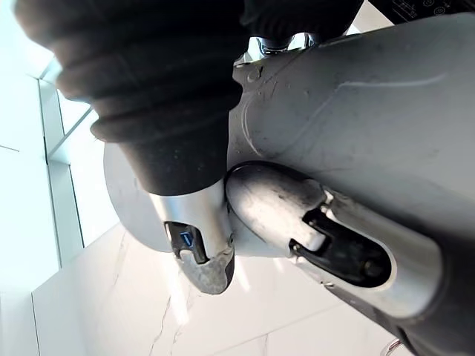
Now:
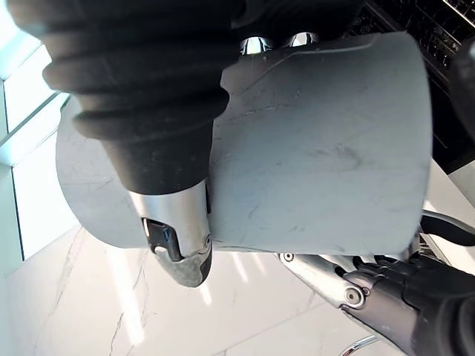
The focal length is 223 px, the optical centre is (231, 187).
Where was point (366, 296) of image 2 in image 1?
moved
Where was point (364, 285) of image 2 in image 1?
moved
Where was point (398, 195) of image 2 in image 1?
out of view
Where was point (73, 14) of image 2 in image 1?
on the gripper
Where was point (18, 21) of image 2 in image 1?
on the gripper
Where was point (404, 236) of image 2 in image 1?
out of view
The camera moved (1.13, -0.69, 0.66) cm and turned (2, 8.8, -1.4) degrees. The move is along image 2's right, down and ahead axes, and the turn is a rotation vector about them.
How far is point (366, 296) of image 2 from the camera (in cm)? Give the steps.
Match in image 1: it moved, so can't triangulate
Estimated depth: about 9.4 cm
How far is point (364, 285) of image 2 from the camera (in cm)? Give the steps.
Match in image 1: it moved, so can't triangulate
Estimated depth: about 9.6 cm
